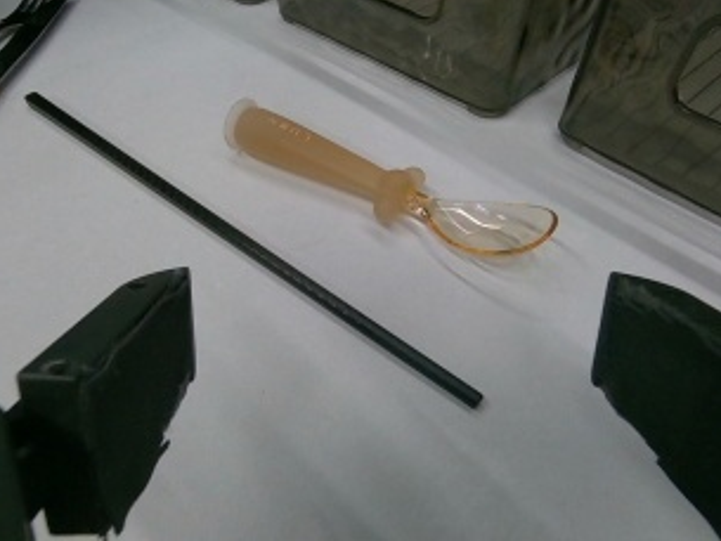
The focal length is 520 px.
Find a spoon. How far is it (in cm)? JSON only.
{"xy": [490, 227], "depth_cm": 18.0}
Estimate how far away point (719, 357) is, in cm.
6.7
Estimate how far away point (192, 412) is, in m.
0.140
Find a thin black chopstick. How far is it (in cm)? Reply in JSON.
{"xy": [447, 381], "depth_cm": 14.1}
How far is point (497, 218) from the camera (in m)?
0.182
